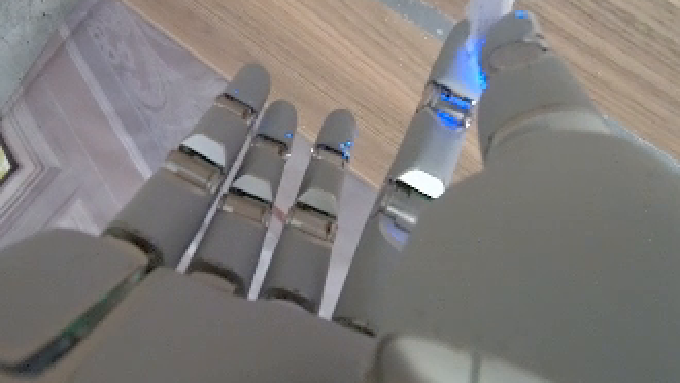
1. From this vantage point, how far off is pixel (209,9)?
0.398 m.
2. What is the distance between pixel (209,9) and pixel (91,141), measured point to point?
0.196 m.
3. Could you tell me how far apart pixel (3,81) and pixel (409,21) really are?
0.595 m.
4. Ranking pixel (91,141) and pixel (409,21) by distance from the camera, which comes out farther?
Pixel (91,141).
5. Tell me which of pixel (650,120) and pixel (91,132) sits nearer to the lens.
Pixel (650,120).
